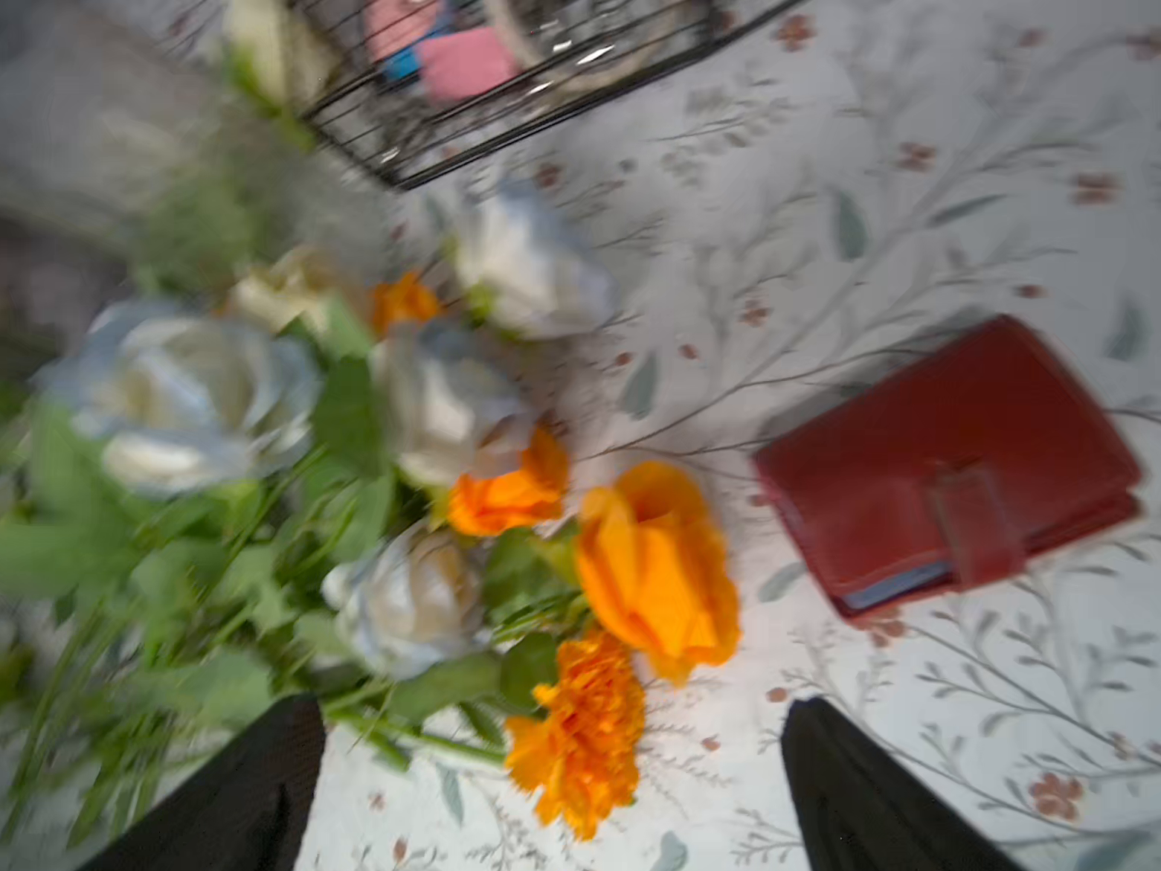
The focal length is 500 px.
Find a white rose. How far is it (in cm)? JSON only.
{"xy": [407, 605], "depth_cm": 20.5}
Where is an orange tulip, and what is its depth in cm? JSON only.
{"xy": [650, 555], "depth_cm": 18.2}
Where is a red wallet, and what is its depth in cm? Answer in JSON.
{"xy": [973, 463], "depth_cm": 18.3}
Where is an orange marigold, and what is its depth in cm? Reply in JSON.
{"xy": [571, 754], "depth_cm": 20.0}
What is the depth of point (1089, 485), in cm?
17.2
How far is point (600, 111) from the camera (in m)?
0.26
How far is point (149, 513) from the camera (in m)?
0.22
